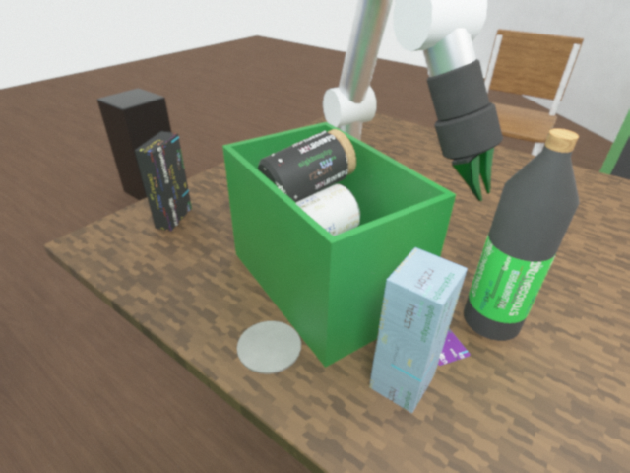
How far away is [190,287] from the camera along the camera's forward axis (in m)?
0.710

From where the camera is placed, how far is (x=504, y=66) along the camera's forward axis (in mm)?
2312

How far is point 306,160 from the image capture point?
1.963ft

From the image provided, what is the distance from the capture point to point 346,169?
2.079 feet

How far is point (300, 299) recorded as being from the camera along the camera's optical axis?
58.0 cm

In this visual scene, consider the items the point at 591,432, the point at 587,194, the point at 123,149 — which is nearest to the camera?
the point at 591,432

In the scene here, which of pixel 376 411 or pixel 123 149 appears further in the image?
pixel 123 149

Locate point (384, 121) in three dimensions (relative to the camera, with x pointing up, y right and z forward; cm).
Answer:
(37.5, 22.7, 135.3)

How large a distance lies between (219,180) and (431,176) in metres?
0.532

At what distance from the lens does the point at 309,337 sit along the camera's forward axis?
0.597 metres

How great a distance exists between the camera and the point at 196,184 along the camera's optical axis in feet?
3.269

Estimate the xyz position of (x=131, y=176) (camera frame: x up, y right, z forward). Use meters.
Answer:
(0.328, -1.011, 2.281)

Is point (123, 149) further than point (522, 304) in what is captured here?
Yes

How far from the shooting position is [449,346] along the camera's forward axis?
61.7 cm

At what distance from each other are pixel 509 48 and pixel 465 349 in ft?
7.204

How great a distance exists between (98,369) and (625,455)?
4.930ft

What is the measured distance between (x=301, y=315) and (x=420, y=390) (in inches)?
7.40

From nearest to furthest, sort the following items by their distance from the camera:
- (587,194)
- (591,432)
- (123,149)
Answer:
(591,432) → (587,194) → (123,149)

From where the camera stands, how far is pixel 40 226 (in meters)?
2.150

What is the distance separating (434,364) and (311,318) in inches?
6.72

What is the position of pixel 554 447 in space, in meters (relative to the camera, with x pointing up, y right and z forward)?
(-0.254, 0.288, 0.498)

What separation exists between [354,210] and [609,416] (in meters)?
0.426

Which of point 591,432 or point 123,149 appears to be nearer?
point 591,432
